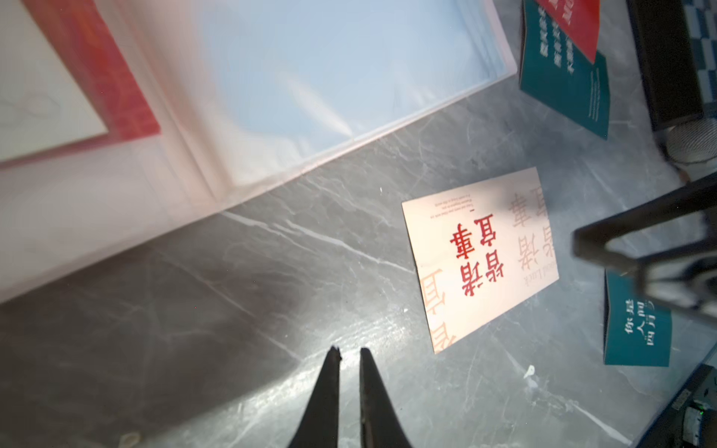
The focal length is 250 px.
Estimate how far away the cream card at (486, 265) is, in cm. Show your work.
Actual size ≈ 9.2 cm
Opposite edges: (467, 185), (499, 315)
Size in pixels = √((499 - 467)² + (315 - 185)²) = 134 px
Distance from the camera = focal length × actual size / size in pixels = 250 × 9.2 / 134 = 17.2 cm
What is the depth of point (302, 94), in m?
0.12
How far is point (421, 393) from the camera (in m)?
0.15
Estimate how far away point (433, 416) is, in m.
0.15
